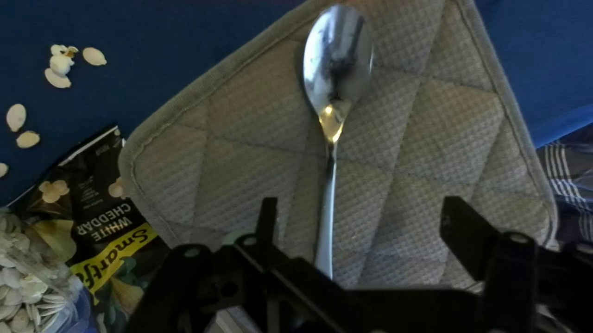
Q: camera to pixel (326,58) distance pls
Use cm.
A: 17.2
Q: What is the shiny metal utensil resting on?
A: It is resting on a grey quilted pad.
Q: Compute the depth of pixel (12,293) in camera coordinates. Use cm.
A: 29.2
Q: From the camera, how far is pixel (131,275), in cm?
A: 25.0
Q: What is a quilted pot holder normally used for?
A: It is used to protect hands or surfaces from hot cookware.
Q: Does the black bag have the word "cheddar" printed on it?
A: Yes, it does.
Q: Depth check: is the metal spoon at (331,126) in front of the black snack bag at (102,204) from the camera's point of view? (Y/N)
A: Y.
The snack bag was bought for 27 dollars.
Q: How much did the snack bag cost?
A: 27 dollars
